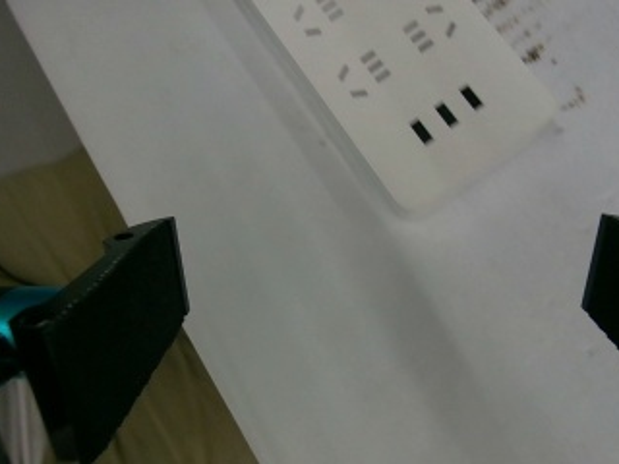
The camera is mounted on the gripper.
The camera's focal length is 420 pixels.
How far off is the point at (325,62) from the point at (82,82) (millimeters)?
Answer:
164 mm
please estimate depth for the point at (476,167)
I need it in millimeters.
Answer:
184 mm
Please tell me the depth of the point at (82,82) as seen from the camera. I need it in millimeters.
Answer:
274 mm
